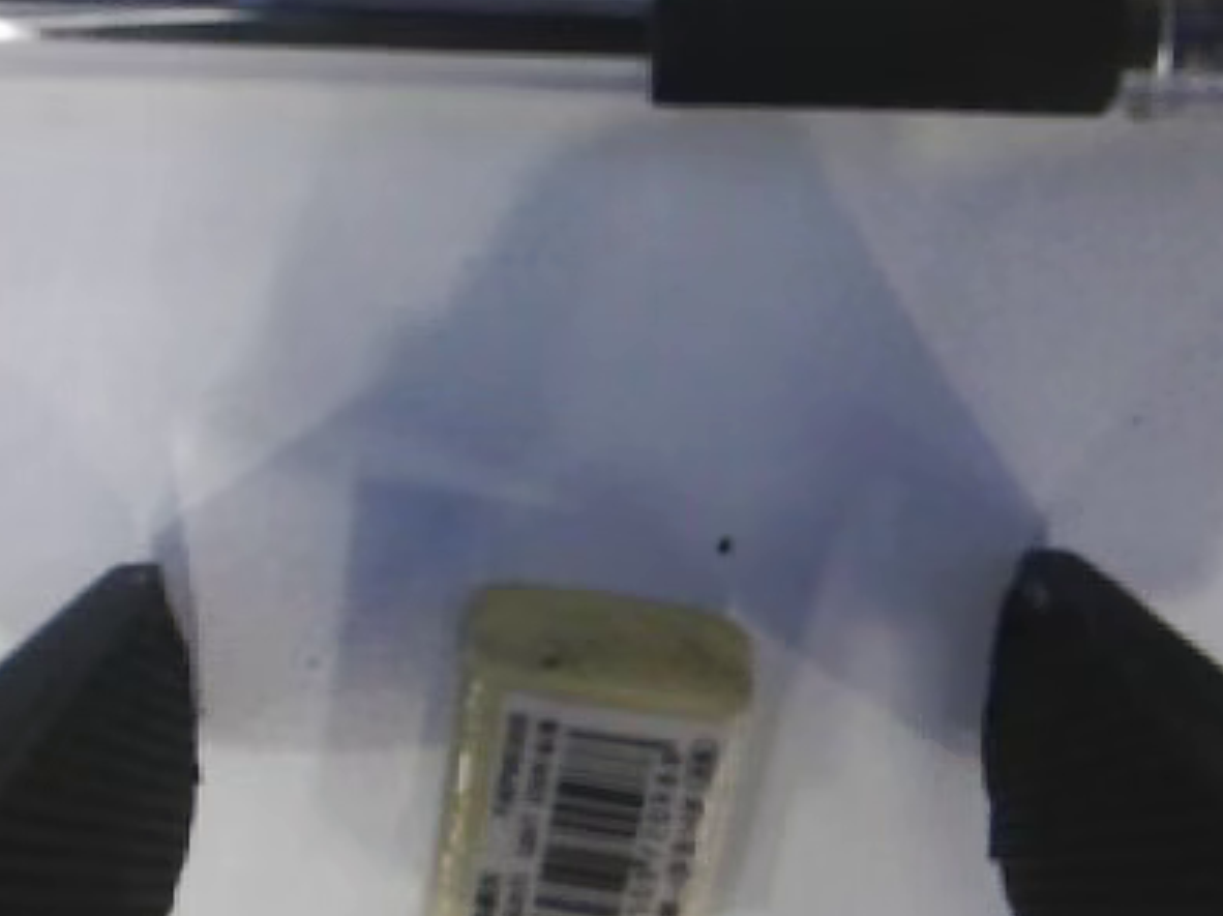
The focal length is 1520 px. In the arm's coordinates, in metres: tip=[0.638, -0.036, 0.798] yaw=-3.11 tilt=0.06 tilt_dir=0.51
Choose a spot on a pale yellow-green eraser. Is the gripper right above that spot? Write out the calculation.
Pale yellow-green eraser: at (603, 700)
Going straight down, the gripper lands at: (578, 600)
Error right in the image ~ 0.003 m
Error up in the image ~ 0.000 m
Image right, in the arm's axes = (cos(yaw), sin(yaw)) = (cos(-3.11), sin(-3.11)) = (-1.000, -0.032)
Image up, in the arm's axes = (-sin(yaw), cos(yaw)) = (0.032, -1.000)
Move = error right * image right + error up * image up = 0.003 * (-1.000, -0.032) + 0.000 * (0.032, -1.000) = (-0.003, 0.000) m
New position = tip + move = (0.638, -0.036) + (-0.003, 0.000) = (0.635, -0.036) m
Distance to move = sqrt((-0.003)**2 + 0.000**2) = 0.003 m
Lined up (within 0.02 m)? 0.003 < 0.02, so yes
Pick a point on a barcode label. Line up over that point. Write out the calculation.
Barcode label: at (597, 815)
Going straight down, the gripper lands at: (578, 600)
Error right in the image ~ 0.003 m
Error up in the image ~ -0.010 m
Image right, in the arm's axes = (cos(yaw), sin(yaw)) = (cos(-3.11), sin(-3.11)) = (-1.000, -0.032)
Image up, in the arm's axes = (-sin(yaw), cos(yaw)) = (0.032, -1.000)
Move = error right * image right + error up * image up = 0.003 * (-1.000, -0.032) + (-0.010) * (0.032, -1.000) = (-0.003, 0.010) m
New position = tip + move = (0.638, -0.036) + (-0.003, 0.010) = (0.635, -0.026) m
Distance to move = sqrt((-0.003)**2 + 0.010**2) = 0.010 m
Lined up to begin with (within 0.02 m)? 0.010 < 0.02, so yes
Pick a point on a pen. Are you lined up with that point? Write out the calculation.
Pen: at (1150, 13)
Going straight down, the gripper lands at: (578, 600)
Error right in the image ~ 0.037 m
Error up in the image ~ 0.049 m
Image right, in the arm's axes = (cos(yaw), sin(yaw)) = (cos(-3.11), sin(-3.11)) = (-1.000, -0.032)
Image up, in the arm's axes = (-sin(yaw), cos(yaw)) = (0.032, -1.000)
Move = error right * image right + error up * image up = 0.037 * (-1.000, -0.032) + 0.049 * (0.032, -1.000) = (-0.035, -0.050) m
New position = tip + move = (0.638, -0.036) + (-0.035, -0.050) = (0.603, -0.086) m
Distance to move = sqrt((-0.035)**2 + (-0.050)**2) = 0.061 m
Lined up (within 0.02 m)? 0.061 >= 0.02, so no
